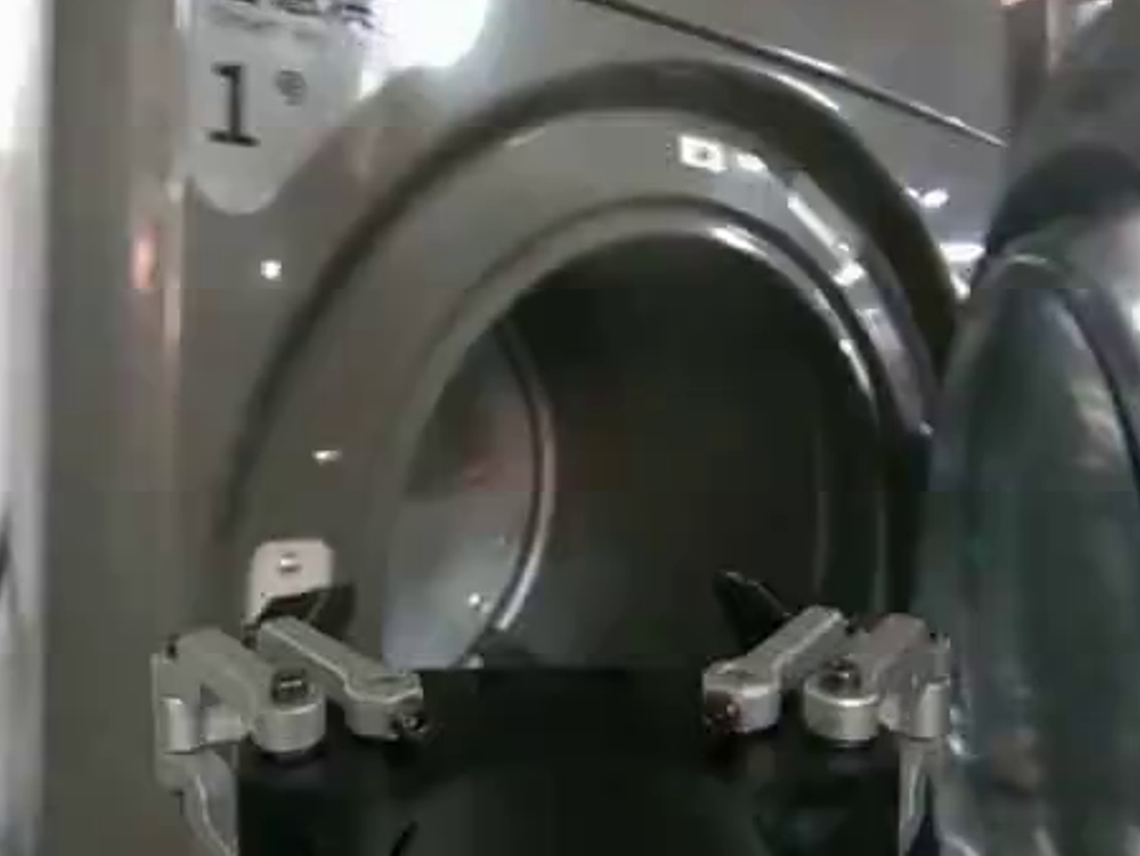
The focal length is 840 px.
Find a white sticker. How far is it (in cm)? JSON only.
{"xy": [328, 8], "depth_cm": 35.1}
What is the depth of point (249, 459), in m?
0.344
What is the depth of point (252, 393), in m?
0.341
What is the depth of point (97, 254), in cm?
32.4
